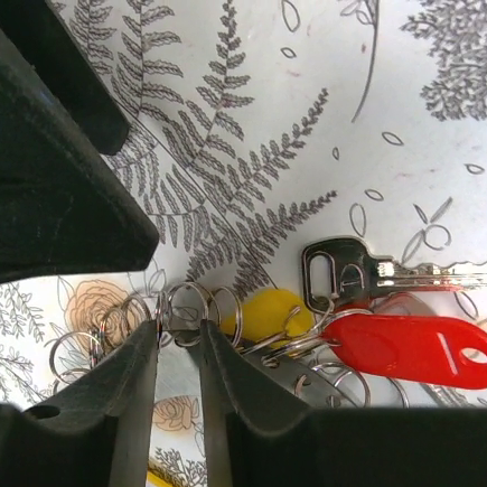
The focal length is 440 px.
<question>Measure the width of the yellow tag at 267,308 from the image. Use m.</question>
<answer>Approximately 0.015 meters</answer>
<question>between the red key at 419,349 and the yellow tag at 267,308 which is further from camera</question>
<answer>The yellow tag</answer>
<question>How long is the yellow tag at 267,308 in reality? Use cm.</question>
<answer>Approximately 2.2 centimeters</answer>
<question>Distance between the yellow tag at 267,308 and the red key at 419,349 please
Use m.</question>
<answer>Approximately 0.047 meters</answer>
